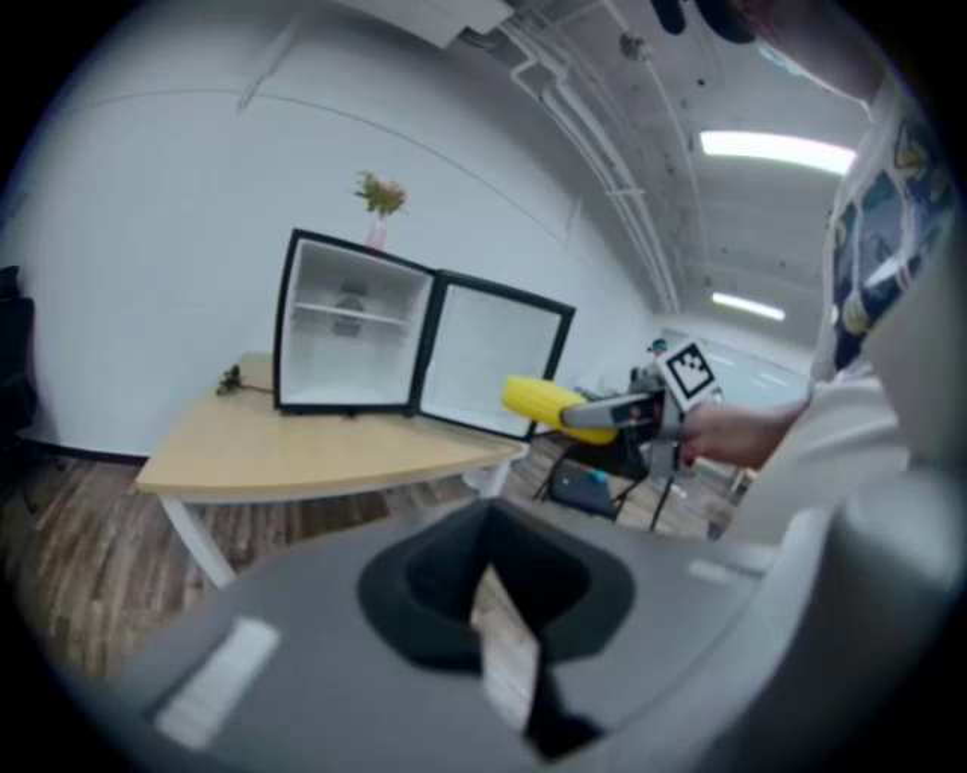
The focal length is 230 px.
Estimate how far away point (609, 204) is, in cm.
232.0
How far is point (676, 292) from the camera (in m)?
3.67
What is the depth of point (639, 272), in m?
3.46
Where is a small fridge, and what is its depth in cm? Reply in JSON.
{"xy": [373, 331], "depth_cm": 77.3}
